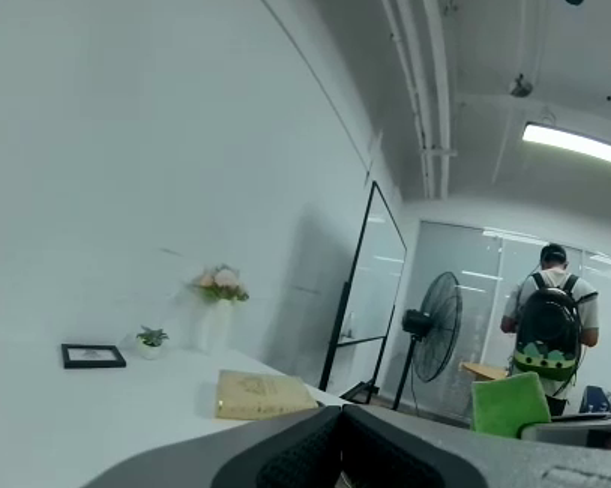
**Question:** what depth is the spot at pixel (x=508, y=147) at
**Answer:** Approximately 253.4 cm.

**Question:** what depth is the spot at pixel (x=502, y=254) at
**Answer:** Approximately 234.2 cm.

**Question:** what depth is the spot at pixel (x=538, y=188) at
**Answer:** Approximately 233.5 cm.

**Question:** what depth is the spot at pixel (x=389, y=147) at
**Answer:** Approximately 247.0 cm.

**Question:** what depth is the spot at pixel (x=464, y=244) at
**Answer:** Approximately 264.6 cm.

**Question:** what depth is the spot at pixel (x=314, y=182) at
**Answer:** Approximately 131.2 cm.

